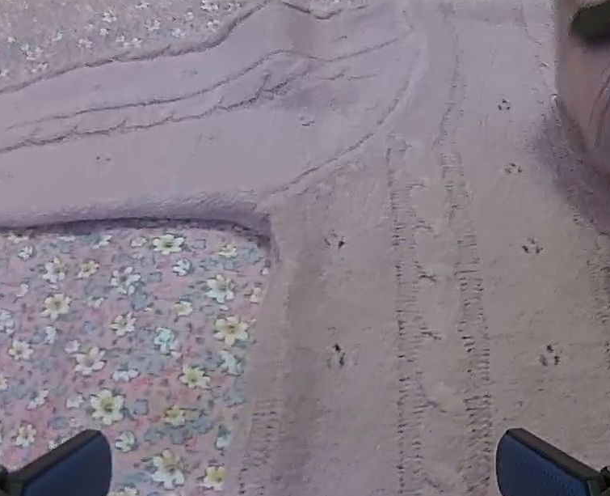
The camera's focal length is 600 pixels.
Pixel (477, 225) has a depth from the camera of 263 mm.
The camera sees pixel (6, 327) at a depth of 238 mm.
Out of pixel (336, 450) and pixel (517, 453), closest to the camera is pixel (517, 453).
From the lens, pixel (119, 422) is about 207 mm away.
The distance from the camera to pixel (382, 327) is 229 mm.
Measured from the camera, pixel (456, 316) is 230 mm away.
The Euclidean distance from pixel (517, 453) to pixel (119, 422) measures 143 mm.
